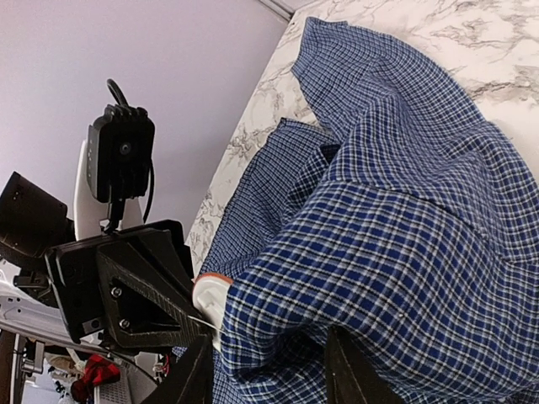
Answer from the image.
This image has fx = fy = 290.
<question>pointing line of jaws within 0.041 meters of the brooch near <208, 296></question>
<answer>Yes.</answer>
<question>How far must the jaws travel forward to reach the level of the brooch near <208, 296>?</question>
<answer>0.026 meters.</answer>
